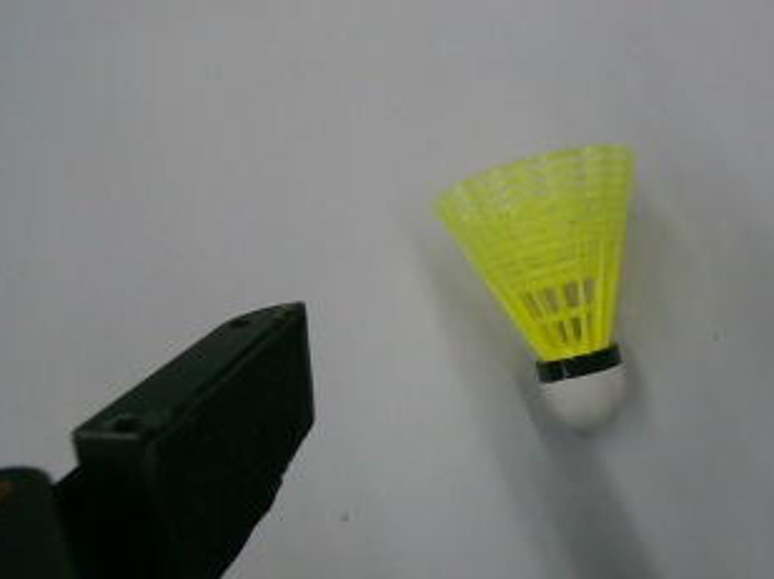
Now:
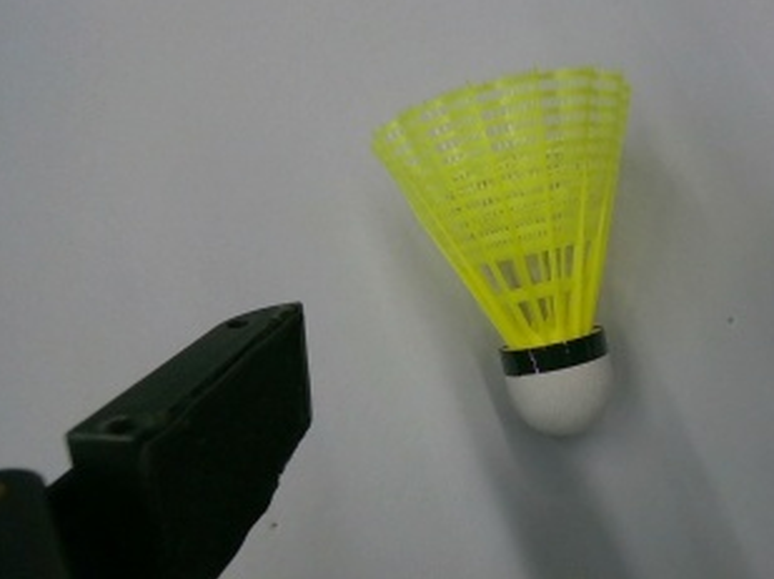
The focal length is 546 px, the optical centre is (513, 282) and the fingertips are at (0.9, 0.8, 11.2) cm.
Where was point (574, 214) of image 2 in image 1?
[596, 253]
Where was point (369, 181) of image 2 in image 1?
[417, 229]
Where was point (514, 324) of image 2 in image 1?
[549, 340]
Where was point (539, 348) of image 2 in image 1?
[568, 359]
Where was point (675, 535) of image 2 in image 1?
[681, 514]
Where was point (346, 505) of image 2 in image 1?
[407, 498]
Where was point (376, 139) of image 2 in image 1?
[443, 199]
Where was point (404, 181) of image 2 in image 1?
[463, 231]
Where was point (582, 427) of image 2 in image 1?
[602, 424]
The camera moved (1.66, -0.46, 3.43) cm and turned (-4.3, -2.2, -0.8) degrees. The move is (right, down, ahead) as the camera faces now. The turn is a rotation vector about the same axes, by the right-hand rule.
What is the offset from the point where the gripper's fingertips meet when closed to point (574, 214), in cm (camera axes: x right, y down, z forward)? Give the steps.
Same point in image 1: (596, 253)
Lens distortion: small
Corrected for the turn = (596, 253) rotated by (4.3, 2.2, 0.8) degrees = (619, 213)
Disparity in x = 619 - 574 = 45 px
Pixels from centre = 619 - 513 = 106 px
Depth = (focal length · move right - pixels from centre · move ahead) / disparity = (546 · 1.66 - 106 · 3.43) / 45 = (906.36 - 363.58) / 45 = 542.78 / 45 = 12.1 cm
Right of the camera = (x - centre x) · depth / focal length = (574 - 513) · 12.1 / 546 = 1.4 cm
Down from the camera = (y - centre y) · depth / focal length = (214 - 282) · 12.1 / 546 = -1.5 cm
Offset = (right, down, depth) - fingertips = (1.4, -1.5, 12.1) - (0.9, 0.8, 11.2) = (0.5, -2.3, 0.9) cm
Between the fingers? no
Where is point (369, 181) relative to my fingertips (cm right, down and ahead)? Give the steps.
Same point in image 1: (417, 229)
Lens distortion: small
Corrected for the turn = (417, 229) rotated by (4.3, 2.2, 0.8) degrees = (439, 186)
Disparity in x = 439 - 369 = 70 px
Pixels from centre = 439 - 513 = -74 px
Depth = (focal length · move right - pixels from centre · move ahead) / disparity = (546 · 1.66 - (-74) · 3.43) / 70 = (906.36 - (-253.82)) / 70 = 1160.18 / 70 = 16.6 cm
Right of the camera = (x - centre x) · depth / focal length = (369 - 513) · 16.6 / 546 = -4.4 cm
Down from the camera = (y - centre y) · depth / focal length = (181 - 282) · 16.6 / 546 = -3.1 cm
Offset = (right, down, depth) - fingertips = (-4.4, -3.1, 16.6) - (0.9, 0.8, 11.2) = (-5.3, -3.9, 5.4) cm
Between the fingers? no
